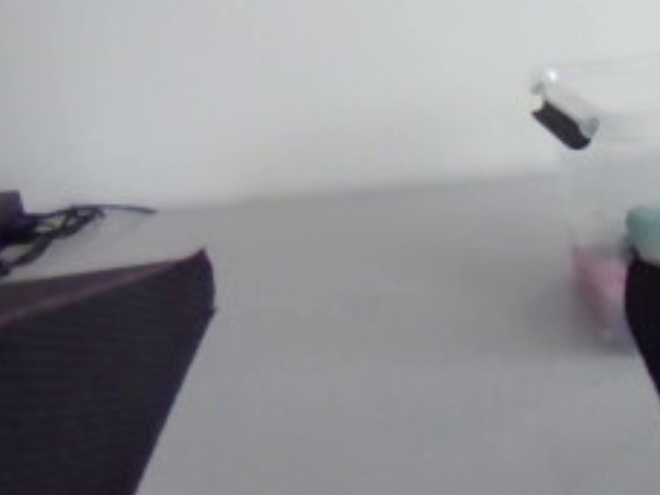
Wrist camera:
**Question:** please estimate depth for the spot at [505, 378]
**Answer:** approx. 43.1cm

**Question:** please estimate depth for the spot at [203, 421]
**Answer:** approx. 43.7cm

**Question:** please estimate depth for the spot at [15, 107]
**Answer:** approx. 83.0cm

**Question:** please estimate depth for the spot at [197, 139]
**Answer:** approx. 82.3cm

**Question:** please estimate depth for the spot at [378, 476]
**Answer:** approx. 36.7cm

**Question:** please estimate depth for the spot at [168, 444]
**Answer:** approx. 41.8cm

